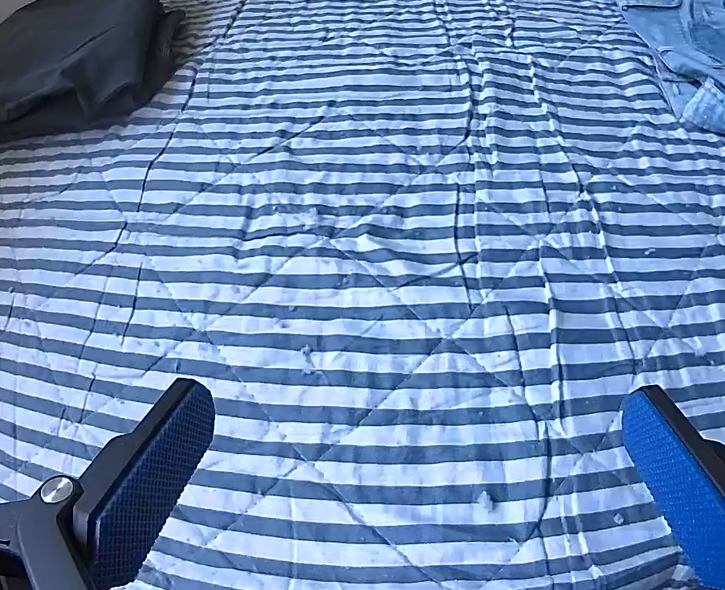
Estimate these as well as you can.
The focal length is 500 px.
**Question:** Does the gap between the lens and the striped bed located at (384, 189) exceed 28 centimeters? Return a boolean.
**Answer:** True

**Question:** For this image, determine the depth of the surface at (651, 538). A rough figure will do.
**Answer:** 20 centimeters.

**Question:** Taking 20 centimeters as the threshold, is the folded black garment located at (63, 56) beyond it from the camera? Return a boolean.
**Answer:** True

**Question:** How far apart, point to point, are the striped bed located at (384, 189) and the folded black garment located at (63, 56)? A rough figure will do.
**Answer:** 36 centimeters.

**Question:** How far off is the surface at (670, 288) from whoever took this picture? A rough figure will do.
**Answer:** 28 centimeters.

